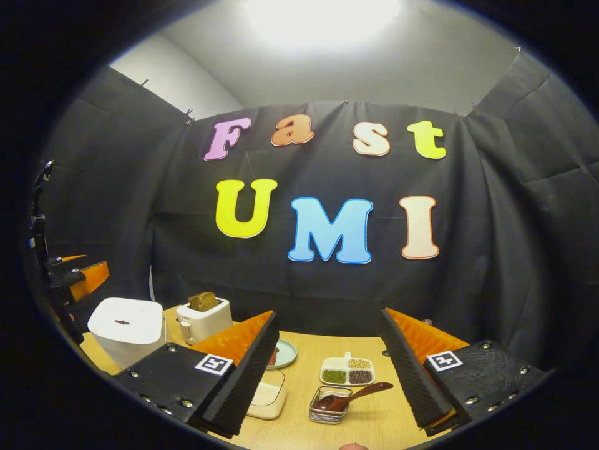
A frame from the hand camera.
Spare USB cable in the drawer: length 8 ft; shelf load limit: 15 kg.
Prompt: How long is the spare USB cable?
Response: The spare USB cable is 8 ft long.

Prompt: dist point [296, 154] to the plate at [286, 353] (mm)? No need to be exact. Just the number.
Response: 934

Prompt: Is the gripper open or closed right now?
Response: The gripper is open.

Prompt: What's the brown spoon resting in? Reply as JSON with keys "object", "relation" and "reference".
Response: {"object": "brown spoon", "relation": "in", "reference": "small wire-framed container"}

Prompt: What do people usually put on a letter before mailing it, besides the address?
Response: A postage stamp

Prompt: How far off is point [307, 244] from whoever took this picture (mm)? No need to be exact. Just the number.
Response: 816

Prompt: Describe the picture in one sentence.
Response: A fisheye view of a gripper over a wooden table with a toaster, a white box and food containers, in front of a black curtain with colourful letters on it.

